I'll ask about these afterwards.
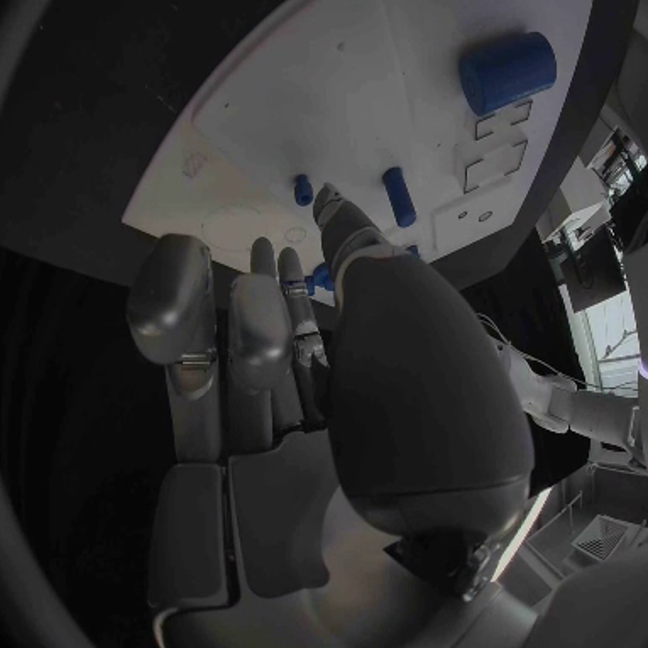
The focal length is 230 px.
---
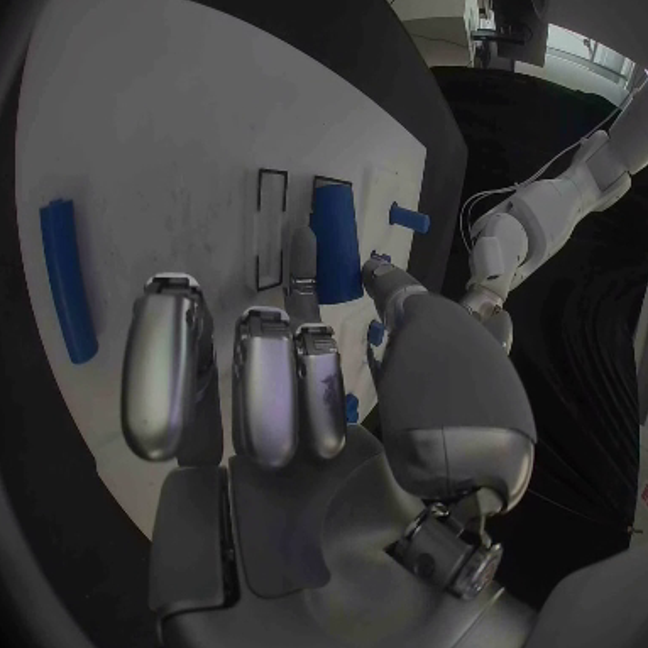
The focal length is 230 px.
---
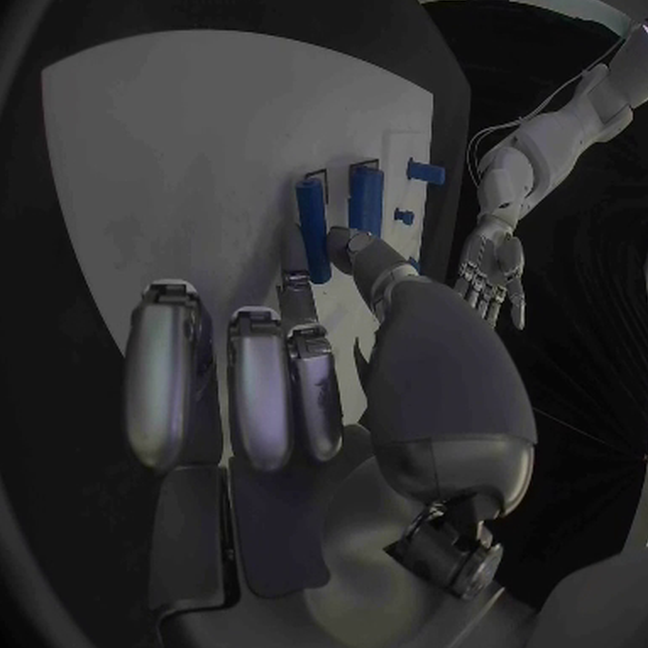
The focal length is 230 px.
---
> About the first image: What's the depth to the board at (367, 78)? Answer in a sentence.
Relative to the camera, the board at (367, 78) sits at a depth of 0.089 m.
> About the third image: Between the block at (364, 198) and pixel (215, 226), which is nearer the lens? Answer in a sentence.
Comparing pixel (215, 226) with the block at (364, 198), the nearer to the camera is pixel (215, 226).
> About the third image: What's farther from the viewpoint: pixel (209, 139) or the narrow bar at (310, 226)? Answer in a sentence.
Comparing the narrow bar at (310, 226) and pixel (209, 139), the more distant object is the narrow bar at (310, 226).
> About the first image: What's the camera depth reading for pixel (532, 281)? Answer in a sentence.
Pixel (532, 281) appears at a camera distance of 1.009 m.
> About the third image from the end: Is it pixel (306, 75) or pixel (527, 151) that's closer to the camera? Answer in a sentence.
The nearer to the camera, of pixel (306, 75) and pixel (527, 151), is pixel (306, 75).
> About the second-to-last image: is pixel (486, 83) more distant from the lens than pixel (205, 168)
Yes
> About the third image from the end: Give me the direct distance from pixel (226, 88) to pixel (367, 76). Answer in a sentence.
The segment joining pixel (226, 88) and pixel (367, 76) has a length of 0.073 m.
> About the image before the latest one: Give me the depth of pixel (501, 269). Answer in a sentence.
Along the camera's viewing axis, pixel (501, 269) is 0.267 m out.
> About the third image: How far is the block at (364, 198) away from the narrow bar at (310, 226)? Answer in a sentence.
The actual distance between the block at (364, 198) and the narrow bar at (310, 226) is close to 0.046 m.
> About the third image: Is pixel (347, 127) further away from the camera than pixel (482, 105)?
No
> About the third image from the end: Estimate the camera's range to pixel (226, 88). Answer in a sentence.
Measured from the camera, pixel (226, 88) is 0.080 m away.
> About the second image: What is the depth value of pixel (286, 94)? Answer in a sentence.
Pixel (286, 94) has a depth from the camera of 0.104 m.
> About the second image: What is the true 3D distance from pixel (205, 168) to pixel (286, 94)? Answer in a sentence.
The distance from pixel (205, 168) to pixel (286, 94) is 0.061 m.
